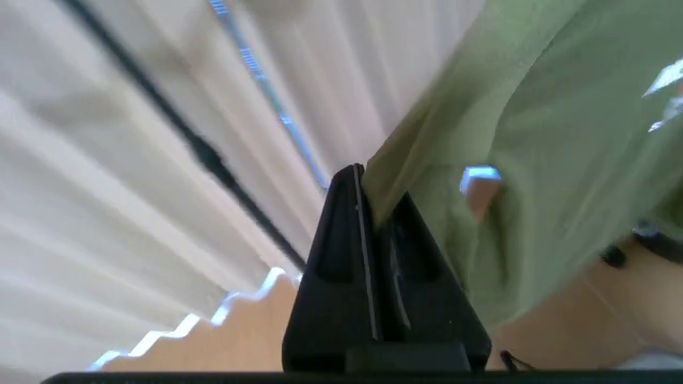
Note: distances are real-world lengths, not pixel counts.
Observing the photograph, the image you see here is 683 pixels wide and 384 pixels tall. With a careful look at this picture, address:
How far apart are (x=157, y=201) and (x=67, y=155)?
0.642 ft

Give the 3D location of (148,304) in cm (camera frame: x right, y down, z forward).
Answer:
(-60.7, 36.3, 111.6)

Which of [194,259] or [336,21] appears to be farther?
[194,259]

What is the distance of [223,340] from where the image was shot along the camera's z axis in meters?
1.233

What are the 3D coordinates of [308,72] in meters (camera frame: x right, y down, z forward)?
(-0.056, -0.240, 0.690)

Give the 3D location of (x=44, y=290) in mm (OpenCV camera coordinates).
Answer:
(-792, 267, 934)

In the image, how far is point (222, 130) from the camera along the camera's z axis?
72.8 cm

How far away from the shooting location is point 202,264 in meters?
1.023

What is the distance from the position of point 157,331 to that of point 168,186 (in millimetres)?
776

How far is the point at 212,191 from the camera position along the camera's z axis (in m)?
0.821

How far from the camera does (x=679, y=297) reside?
35.40 inches

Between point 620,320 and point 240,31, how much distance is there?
1150 millimetres

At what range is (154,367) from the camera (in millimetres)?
1265

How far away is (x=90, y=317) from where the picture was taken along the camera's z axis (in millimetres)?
1088

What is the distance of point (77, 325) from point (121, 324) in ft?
0.397

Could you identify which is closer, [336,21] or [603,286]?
[336,21]

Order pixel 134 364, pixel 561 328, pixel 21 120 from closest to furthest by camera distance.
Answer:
1. pixel 21 120
2. pixel 561 328
3. pixel 134 364

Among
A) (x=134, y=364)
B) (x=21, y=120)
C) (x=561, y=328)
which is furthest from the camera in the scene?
(x=134, y=364)

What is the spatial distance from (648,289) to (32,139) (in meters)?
1.470

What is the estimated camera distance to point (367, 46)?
0.688m

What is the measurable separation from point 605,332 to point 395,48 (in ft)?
2.981

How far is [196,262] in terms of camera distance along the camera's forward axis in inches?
39.96

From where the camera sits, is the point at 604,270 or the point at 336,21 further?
the point at 604,270
